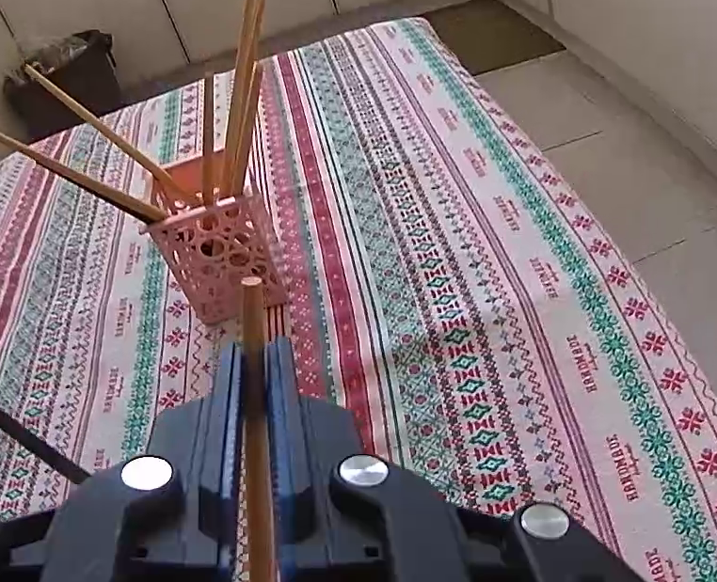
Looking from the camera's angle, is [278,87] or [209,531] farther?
[278,87]

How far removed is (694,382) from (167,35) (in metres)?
1.38

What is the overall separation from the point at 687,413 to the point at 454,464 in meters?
0.14

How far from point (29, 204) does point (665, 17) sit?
92.8cm

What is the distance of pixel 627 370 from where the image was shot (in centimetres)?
32.0

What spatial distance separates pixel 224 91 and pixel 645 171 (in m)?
0.68

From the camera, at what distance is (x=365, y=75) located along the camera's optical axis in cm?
61.5

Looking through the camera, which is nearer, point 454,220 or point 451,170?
point 454,220

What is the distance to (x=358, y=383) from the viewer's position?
1.184 ft

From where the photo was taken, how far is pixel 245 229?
368 millimetres

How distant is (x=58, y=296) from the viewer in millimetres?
476

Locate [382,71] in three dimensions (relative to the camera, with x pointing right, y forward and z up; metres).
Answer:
(0.032, 0.611, 0.240)

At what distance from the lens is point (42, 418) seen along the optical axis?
38.1 cm

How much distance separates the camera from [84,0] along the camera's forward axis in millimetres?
1158

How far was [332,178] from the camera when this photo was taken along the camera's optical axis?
50.5 centimetres

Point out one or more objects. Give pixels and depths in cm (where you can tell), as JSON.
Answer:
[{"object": "tiled floor", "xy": [690, 199], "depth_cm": 80.7}, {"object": "light wooden chopstick", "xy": [259, 500]}]

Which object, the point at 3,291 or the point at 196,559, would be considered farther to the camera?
the point at 3,291

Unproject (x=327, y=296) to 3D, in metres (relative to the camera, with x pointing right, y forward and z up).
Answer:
(-0.022, 0.415, -0.004)
